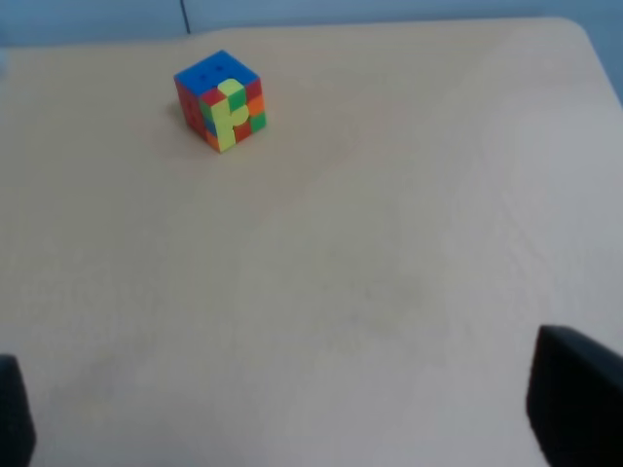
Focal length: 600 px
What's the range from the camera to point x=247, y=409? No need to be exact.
0.40 m.
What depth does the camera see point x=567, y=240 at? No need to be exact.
0.49 m.
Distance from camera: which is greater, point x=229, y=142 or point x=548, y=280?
Point x=229, y=142.
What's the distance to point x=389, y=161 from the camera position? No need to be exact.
0.55 m.
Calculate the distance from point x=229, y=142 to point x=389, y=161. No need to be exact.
0.15 m.
